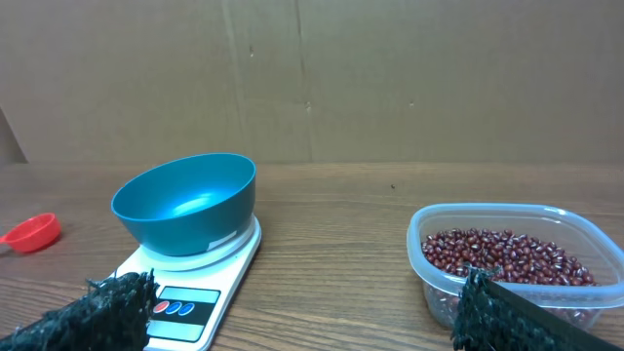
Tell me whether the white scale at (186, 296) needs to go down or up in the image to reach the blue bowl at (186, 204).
up
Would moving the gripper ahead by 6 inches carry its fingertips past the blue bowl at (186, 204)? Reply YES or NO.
NO
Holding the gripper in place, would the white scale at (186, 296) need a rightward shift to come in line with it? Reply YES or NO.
YES
